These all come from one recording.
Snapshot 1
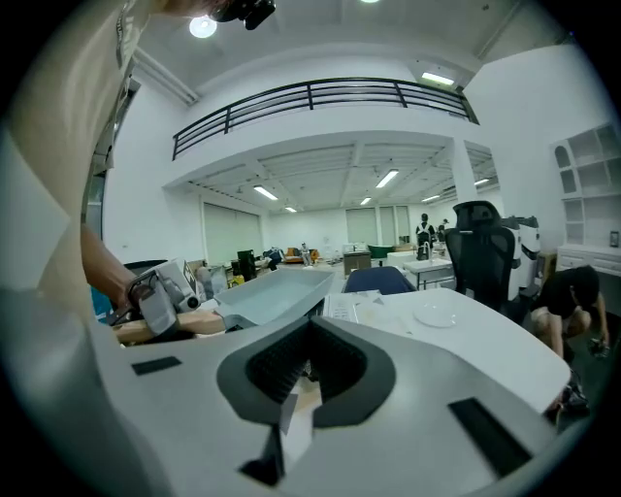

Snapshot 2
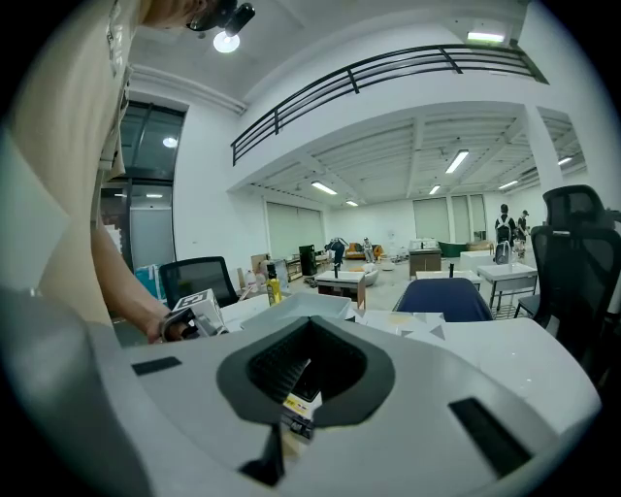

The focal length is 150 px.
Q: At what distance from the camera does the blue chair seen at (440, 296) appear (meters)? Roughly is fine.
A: 0.5 m.
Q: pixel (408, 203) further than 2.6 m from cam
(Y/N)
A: Y.
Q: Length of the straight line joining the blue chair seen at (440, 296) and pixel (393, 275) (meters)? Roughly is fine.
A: 4.0 m.
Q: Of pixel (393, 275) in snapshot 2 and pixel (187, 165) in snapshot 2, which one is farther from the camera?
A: Pixel (393, 275) in snapshot 2.
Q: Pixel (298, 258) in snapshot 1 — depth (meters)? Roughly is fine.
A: 6.7 m.
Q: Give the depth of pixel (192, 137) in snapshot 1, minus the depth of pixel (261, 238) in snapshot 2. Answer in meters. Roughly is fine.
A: -1.9 m.
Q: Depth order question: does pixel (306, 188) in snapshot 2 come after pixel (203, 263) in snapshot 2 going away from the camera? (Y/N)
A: Y.
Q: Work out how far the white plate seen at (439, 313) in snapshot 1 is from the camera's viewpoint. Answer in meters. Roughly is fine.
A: 0.4 m.
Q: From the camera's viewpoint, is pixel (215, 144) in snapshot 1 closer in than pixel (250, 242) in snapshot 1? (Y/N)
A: Y.
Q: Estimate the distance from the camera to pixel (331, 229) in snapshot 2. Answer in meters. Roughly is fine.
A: 6.9 m.
